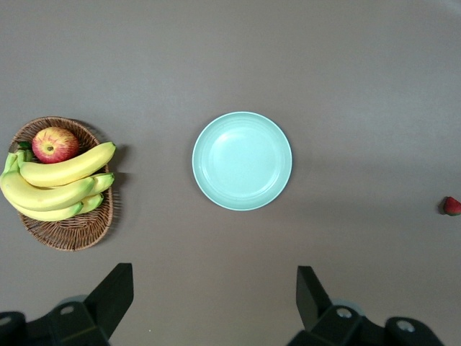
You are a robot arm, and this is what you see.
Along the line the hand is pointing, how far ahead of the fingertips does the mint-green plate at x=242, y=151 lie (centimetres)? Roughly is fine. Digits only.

42

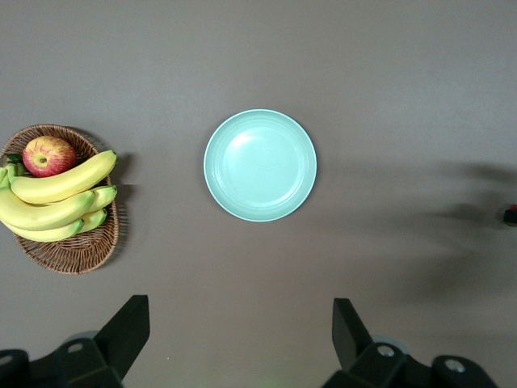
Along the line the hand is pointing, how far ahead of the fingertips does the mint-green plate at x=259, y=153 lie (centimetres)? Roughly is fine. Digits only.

41

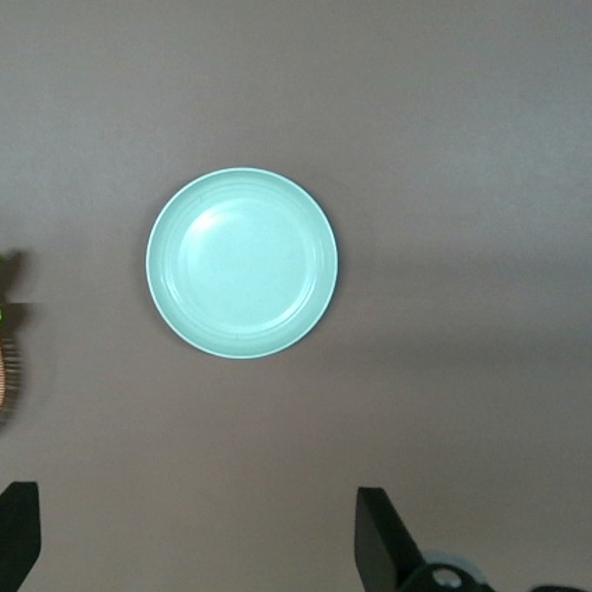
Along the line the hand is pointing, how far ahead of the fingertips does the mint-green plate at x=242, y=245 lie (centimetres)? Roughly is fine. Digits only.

42

